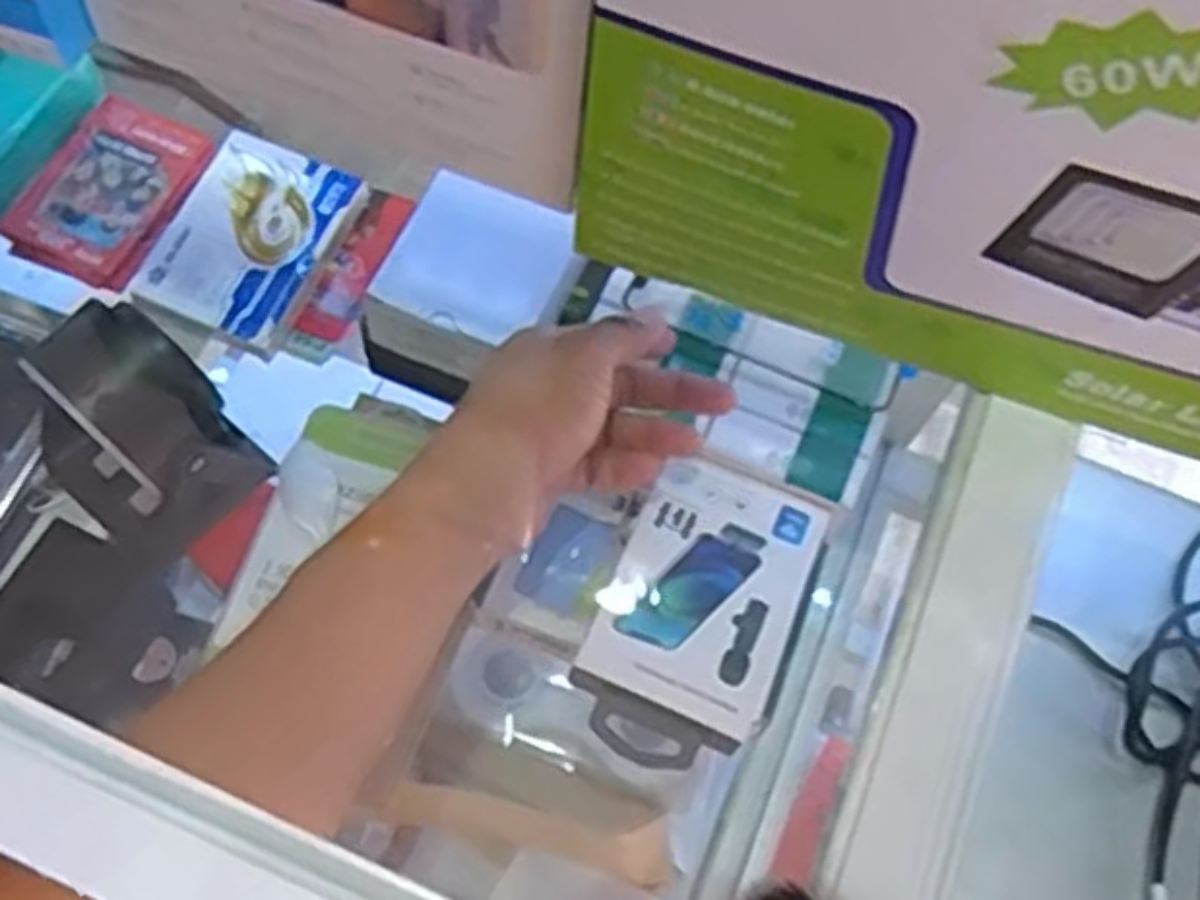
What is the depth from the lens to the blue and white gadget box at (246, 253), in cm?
66.6
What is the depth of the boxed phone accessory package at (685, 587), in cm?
54.5
